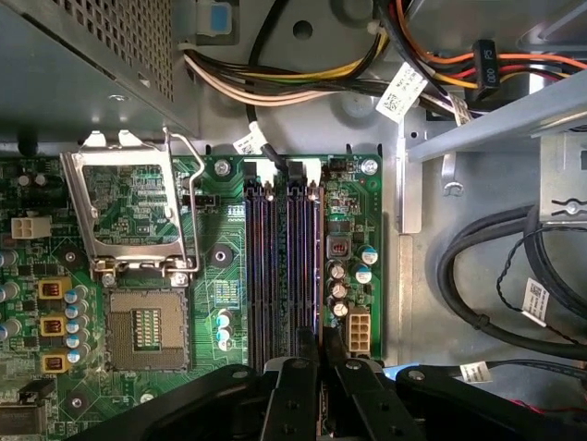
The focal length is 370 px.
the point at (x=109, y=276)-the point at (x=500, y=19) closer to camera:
The point at (x=500, y=19).
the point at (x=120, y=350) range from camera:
7 inches.
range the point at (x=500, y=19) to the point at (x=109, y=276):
8 inches.
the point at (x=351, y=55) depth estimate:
7 inches.
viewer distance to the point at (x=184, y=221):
7 inches.
